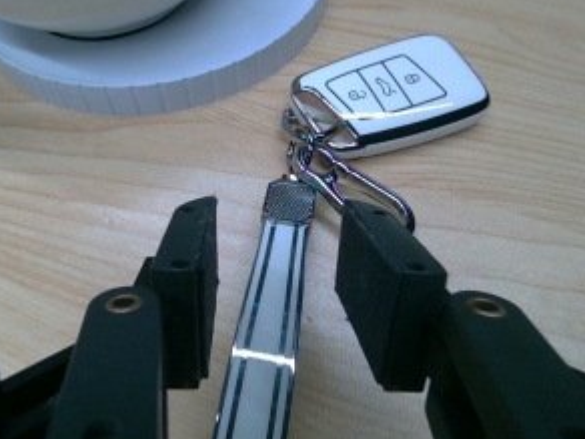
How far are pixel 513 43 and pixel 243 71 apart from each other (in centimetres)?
12.0

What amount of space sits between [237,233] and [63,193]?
0.065 m

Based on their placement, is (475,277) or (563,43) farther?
(563,43)

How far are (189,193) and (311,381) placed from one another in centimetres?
7.4

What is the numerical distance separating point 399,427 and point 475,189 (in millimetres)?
85

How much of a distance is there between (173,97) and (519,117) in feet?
0.438

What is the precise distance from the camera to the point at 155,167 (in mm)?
156

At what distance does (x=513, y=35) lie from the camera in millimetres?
202

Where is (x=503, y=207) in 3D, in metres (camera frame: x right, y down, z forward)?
(0.071, -0.004, 0.157)

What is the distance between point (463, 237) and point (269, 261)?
7.6 cm

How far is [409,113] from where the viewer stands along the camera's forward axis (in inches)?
6.14

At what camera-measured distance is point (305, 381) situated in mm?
124

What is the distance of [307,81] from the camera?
6.23 inches

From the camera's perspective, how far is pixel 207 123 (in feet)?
0.550

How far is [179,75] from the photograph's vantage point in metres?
0.160

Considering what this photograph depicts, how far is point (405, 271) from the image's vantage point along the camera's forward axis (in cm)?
7.5

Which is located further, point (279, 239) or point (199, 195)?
point (199, 195)

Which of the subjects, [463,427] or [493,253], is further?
[493,253]

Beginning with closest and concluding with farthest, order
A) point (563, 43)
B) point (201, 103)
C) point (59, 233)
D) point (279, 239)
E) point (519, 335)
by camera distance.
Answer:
1. point (519, 335)
2. point (279, 239)
3. point (59, 233)
4. point (201, 103)
5. point (563, 43)

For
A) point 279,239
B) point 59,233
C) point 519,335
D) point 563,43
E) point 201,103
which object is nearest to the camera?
point 519,335

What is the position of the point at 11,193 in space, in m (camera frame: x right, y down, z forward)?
(-0.102, -0.010, 0.147)

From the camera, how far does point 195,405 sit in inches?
4.67

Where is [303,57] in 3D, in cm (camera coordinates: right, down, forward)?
(0.4, -7.0, 18.9)
